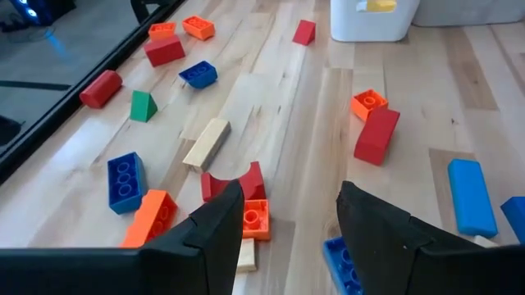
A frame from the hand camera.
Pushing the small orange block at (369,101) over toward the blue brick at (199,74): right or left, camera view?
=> Left.
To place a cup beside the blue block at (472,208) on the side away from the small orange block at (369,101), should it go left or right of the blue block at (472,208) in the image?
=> Right.
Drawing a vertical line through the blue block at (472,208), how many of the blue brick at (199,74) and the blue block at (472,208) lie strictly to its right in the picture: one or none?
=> None.
